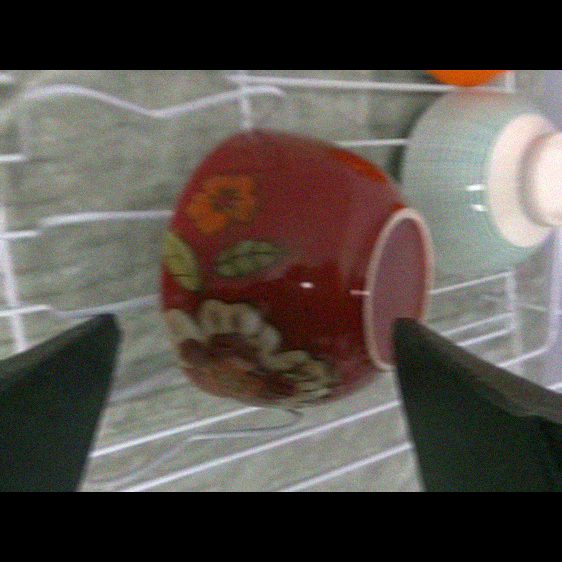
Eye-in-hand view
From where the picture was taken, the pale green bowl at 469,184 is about 25.2 cm away.
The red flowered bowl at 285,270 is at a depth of 15.0 cm.
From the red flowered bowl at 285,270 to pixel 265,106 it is 13.6 cm.
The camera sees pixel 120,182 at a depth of 22.5 cm.
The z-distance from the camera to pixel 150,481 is 25.9 cm.
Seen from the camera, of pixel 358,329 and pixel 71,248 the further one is pixel 71,248.
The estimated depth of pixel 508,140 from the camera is 25.0 cm.
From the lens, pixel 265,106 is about 25.3 cm away.
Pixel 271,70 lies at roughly 25.0 cm from the camera.
